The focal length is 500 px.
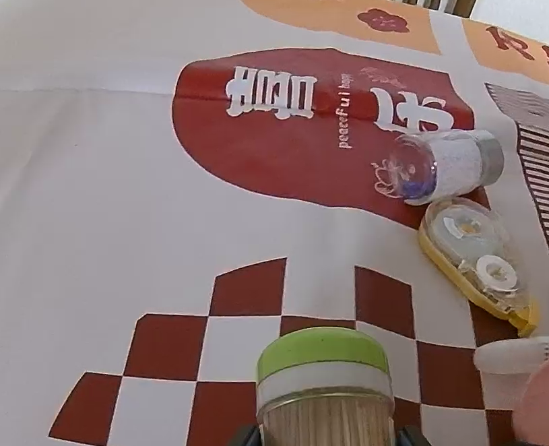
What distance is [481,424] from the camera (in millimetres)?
194

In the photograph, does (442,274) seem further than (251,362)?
Yes

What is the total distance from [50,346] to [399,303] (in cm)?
16.4

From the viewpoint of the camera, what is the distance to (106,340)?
211 millimetres

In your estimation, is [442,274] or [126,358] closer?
[126,358]

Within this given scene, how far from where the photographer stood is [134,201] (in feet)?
0.90

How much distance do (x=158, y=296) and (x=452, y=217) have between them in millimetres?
161

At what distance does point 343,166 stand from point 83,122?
176 millimetres

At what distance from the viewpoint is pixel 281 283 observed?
0.23 m

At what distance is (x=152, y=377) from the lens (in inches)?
7.85

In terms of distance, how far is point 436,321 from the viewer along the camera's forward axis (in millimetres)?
233

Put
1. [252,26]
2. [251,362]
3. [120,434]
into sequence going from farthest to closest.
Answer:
[252,26] → [251,362] → [120,434]

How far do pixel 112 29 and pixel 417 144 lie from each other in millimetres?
311

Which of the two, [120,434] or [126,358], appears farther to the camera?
[126,358]

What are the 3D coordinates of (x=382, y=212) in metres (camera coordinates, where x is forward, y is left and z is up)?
(0.280, -0.060, 0.007)

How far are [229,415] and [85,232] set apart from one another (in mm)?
128

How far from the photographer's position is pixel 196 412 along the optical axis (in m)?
0.19

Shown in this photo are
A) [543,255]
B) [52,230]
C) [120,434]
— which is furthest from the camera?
[543,255]

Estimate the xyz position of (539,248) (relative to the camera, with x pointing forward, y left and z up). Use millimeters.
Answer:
(281, -162, -11)

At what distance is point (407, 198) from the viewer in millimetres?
284

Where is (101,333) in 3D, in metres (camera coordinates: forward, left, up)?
(0.213, 0.078, -0.047)

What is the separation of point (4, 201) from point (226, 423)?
7.41 inches

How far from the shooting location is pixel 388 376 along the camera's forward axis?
0.15 metres
